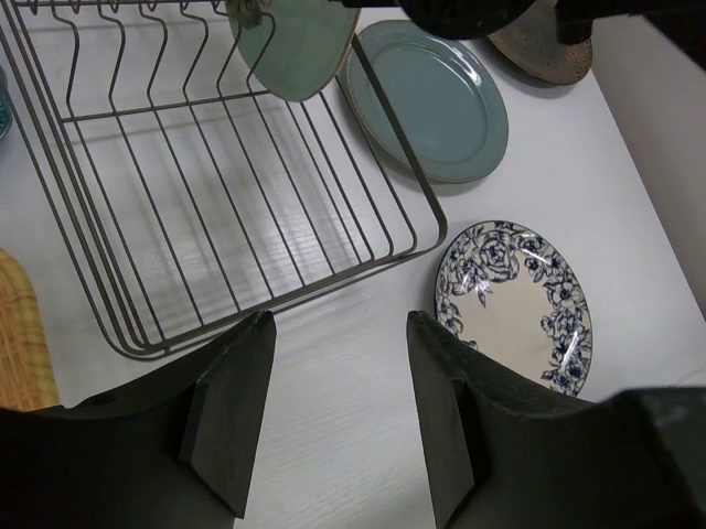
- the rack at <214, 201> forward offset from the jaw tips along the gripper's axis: 208 mm
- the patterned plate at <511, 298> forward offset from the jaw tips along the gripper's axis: 197 mm
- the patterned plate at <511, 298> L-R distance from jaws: Right 180 mm
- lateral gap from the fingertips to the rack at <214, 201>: Left 119 mm
